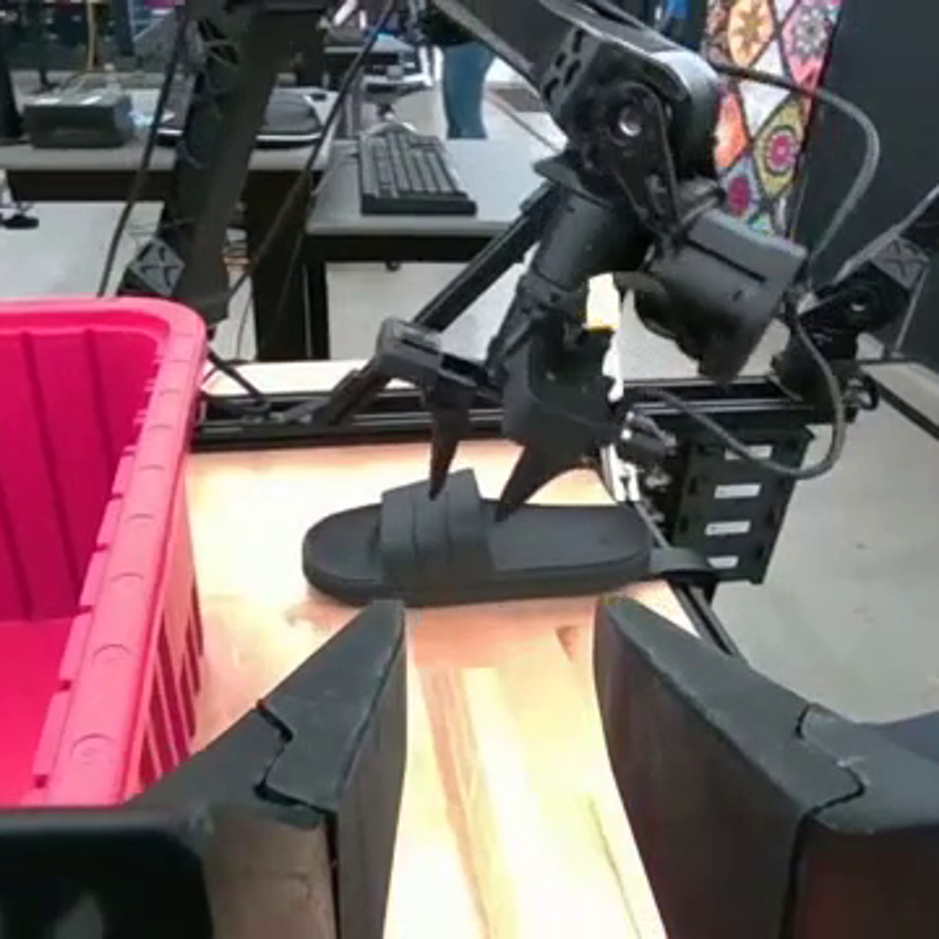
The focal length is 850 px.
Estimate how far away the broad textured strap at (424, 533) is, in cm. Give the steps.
True size ~ 6.9 cm
Opposite edges: (379, 542), (486, 521)
Size in the image = sqrt((486 - 379)**2 + (542 - 521)**2) = 109 px
Distance from the camera = focal length * true size / size in the image = 850 * 6.9 / 109 = 53.8 cm
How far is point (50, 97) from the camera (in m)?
1.072
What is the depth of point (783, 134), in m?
3.363
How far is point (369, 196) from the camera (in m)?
1.111
